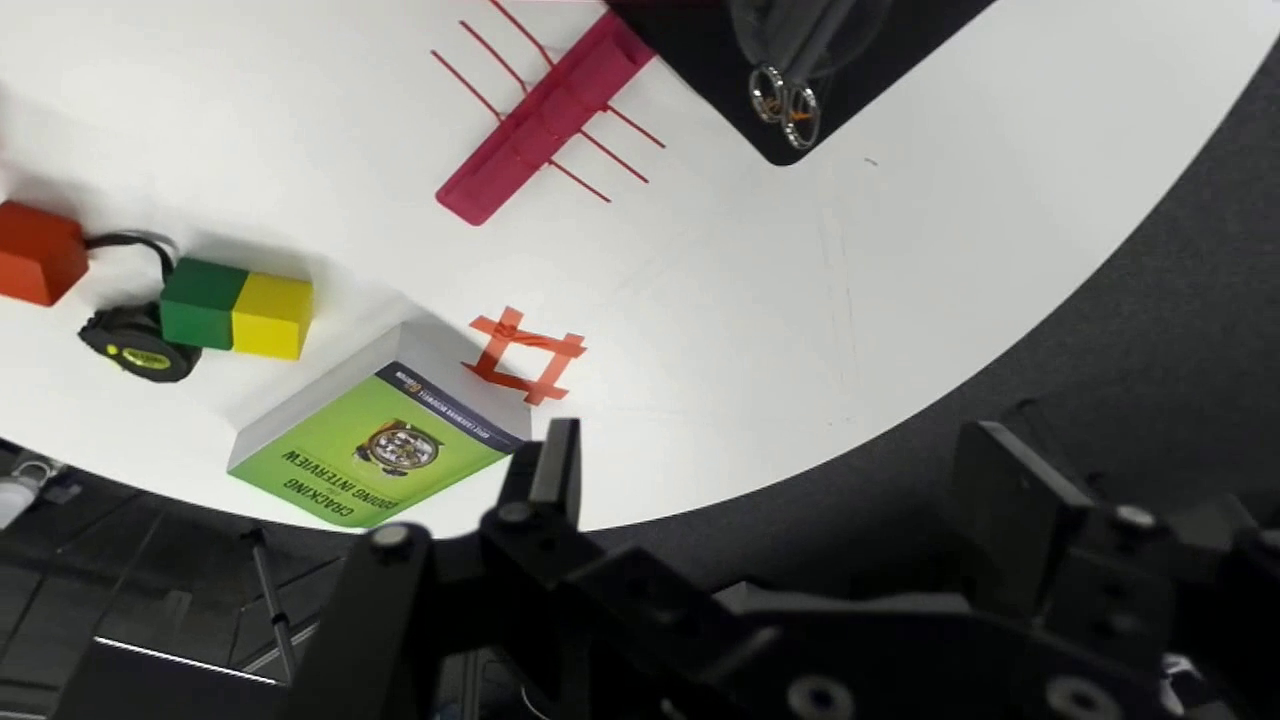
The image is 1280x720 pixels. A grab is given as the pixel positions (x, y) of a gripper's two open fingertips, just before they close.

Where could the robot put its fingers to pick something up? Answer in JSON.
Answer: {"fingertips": [[281, 276], [311, 348]]}

